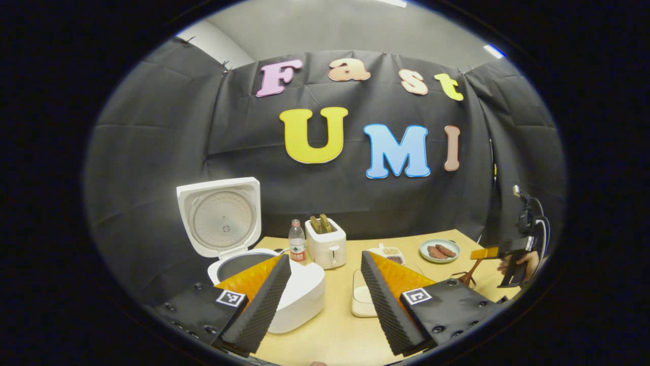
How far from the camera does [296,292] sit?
266 millimetres

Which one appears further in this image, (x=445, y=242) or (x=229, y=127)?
(x=229, y=127)

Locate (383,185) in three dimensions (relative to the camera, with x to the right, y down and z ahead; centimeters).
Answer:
(30.6, -0.4, 80.5)

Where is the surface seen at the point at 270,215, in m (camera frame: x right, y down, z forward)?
(-0.309, 0.188, 0.869)

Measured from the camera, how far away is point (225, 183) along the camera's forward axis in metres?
0.382

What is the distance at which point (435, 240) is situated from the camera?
0.675m

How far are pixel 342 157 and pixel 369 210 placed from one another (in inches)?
13.66

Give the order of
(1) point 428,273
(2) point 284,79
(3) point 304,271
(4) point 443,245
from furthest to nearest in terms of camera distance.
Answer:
(2) point 284,79
(4) point 443,245
(1) point 428,273
(3) point 304,271

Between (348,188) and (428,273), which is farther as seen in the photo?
(348,188)

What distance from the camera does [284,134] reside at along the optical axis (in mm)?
795

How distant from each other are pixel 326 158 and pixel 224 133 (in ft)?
2.159

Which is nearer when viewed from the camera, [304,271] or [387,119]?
[304,271]

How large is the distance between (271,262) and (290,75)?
3.504 feet

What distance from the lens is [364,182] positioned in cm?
81.3

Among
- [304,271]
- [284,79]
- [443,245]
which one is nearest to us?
[304,271]

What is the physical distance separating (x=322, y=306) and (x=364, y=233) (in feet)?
1.856

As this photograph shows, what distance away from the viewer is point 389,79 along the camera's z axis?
70.9 centimetres

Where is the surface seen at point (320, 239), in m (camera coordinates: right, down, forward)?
(-0.016, 0.232, 0.586)

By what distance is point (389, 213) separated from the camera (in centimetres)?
82.6

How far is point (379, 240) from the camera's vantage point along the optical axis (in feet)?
2.710

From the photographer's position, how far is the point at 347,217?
2.772 feet

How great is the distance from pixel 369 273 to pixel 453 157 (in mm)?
991

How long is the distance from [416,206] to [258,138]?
3.222 ft
